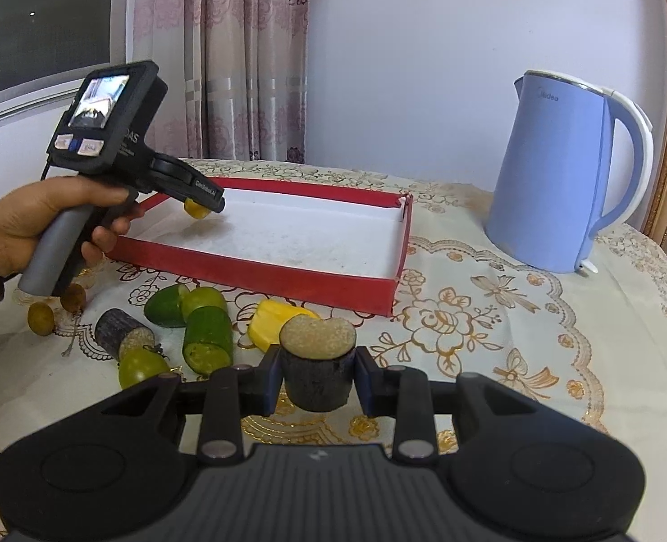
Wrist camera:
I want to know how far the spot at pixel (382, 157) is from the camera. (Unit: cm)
118.2 centimetres
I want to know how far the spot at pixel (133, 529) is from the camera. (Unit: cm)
3.1 centimetres
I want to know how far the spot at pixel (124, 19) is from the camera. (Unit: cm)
70.3 centimetres
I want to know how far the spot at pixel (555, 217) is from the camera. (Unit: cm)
32.3 centimetres
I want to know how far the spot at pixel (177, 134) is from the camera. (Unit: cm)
85.1 centimetres
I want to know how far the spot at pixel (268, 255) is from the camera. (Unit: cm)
33.2 centimetres
